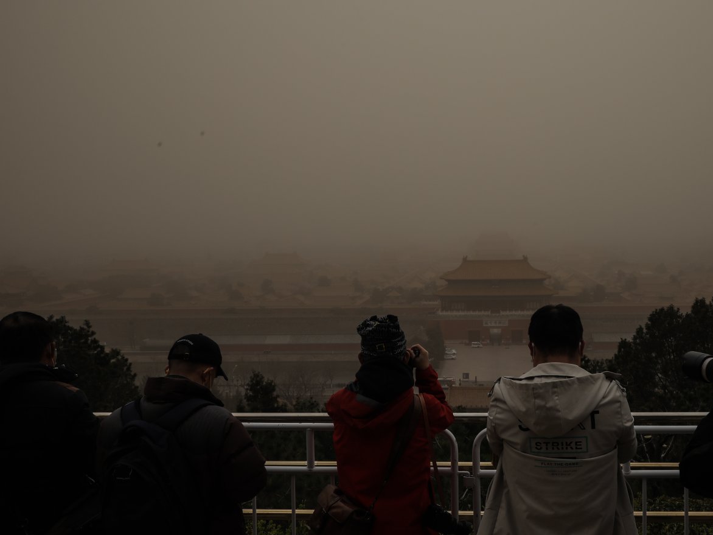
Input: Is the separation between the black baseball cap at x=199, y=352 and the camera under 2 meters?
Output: no
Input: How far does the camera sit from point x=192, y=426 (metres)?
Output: 3.16 meters
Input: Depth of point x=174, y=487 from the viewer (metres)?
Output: 3.11 meters
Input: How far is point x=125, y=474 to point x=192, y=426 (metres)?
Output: 0.24 meters
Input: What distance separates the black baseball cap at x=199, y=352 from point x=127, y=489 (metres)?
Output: 0.48 meters
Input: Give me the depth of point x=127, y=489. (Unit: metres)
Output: 3.08 meters
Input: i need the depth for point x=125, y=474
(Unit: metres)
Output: 3.07 meters
